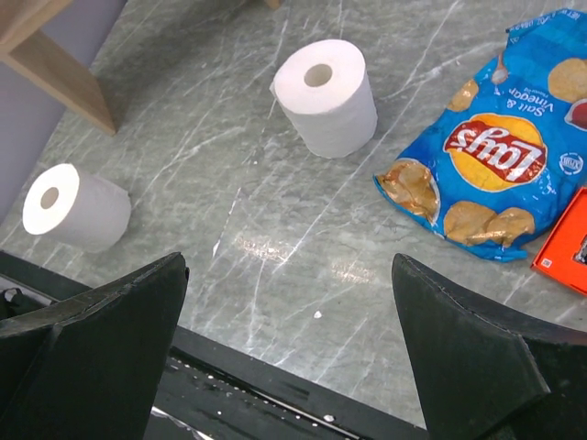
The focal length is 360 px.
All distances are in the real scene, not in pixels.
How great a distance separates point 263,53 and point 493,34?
357 mm

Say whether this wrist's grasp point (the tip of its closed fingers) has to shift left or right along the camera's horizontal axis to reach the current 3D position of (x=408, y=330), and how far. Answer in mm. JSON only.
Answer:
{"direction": "right", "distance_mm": 43}

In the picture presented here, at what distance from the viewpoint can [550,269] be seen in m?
0.352

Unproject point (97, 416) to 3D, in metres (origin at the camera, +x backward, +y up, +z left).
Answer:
(-0.086, -0.048, 0.049)

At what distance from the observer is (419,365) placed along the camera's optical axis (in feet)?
0.375

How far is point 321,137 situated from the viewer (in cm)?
45.4

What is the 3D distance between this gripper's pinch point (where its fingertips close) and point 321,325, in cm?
29.7

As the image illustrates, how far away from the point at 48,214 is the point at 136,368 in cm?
51.1

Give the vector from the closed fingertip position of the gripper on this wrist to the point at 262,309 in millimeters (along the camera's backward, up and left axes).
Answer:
(-307, -97, 43)

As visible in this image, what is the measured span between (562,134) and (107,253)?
644mm

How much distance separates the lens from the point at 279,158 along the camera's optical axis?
53.1 centimetres

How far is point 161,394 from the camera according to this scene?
0.460m

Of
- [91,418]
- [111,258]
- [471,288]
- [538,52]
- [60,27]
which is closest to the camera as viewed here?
[91,418]

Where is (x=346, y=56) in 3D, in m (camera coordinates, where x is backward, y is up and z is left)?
(-0.424, 0.191, -0.054)

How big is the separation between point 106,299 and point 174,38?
773mm

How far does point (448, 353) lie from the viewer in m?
0.092

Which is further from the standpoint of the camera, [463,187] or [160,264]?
[463,187]

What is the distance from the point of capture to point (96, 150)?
68.3cm

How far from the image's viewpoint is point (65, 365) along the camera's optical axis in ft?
0.243

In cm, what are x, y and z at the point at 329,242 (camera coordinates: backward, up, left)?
(-45.8, -3.1, -3.7)

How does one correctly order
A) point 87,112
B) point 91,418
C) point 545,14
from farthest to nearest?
point 87,112 → point 545,14 → point 91,418

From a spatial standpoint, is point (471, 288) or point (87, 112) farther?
point (87, 112)

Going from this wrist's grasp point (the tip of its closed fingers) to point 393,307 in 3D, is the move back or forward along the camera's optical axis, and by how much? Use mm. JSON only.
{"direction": "forward", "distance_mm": 255}

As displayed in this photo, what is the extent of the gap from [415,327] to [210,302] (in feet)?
1.334

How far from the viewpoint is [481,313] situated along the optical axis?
3.29 inches

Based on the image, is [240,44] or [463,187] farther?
[240,44]

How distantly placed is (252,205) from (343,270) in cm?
16.6
